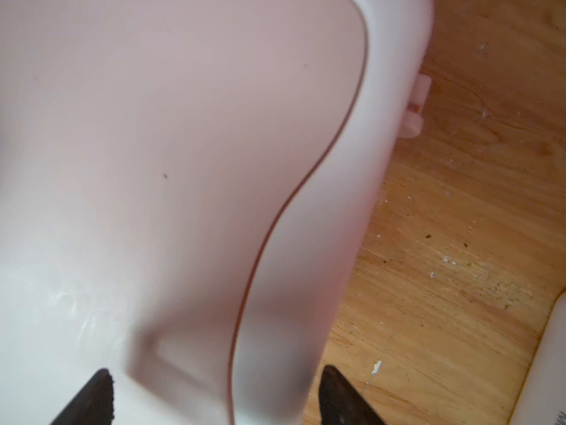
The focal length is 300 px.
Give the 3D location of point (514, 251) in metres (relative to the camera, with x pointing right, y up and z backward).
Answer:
(0.165, -0.027, -0.267)

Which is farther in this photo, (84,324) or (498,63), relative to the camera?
(498,63)

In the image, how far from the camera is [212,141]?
3.36 inches

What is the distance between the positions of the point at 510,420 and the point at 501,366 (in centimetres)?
4.2

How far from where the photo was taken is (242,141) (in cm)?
8.6

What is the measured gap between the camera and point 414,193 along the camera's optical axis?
0.26m

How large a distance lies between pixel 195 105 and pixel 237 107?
0.040ft

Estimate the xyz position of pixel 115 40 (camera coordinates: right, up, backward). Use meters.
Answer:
(-0.049, 0.047, -0.081)

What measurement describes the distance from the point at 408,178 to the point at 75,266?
0.23 meters

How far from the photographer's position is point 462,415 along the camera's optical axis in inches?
10.92

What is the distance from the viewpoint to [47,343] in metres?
0.09

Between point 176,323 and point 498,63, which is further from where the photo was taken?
point 498,63

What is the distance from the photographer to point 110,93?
0.08 metres

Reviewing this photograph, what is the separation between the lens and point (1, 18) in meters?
0.08

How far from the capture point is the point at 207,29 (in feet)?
0.27

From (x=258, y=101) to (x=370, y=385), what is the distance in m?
0.26

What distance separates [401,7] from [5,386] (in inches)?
6.74

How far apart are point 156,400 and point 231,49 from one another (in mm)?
108

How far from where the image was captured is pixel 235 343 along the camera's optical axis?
97 mm

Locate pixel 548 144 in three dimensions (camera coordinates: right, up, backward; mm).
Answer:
(181, 45, -261)

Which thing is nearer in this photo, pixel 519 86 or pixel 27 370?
pixel 27 370
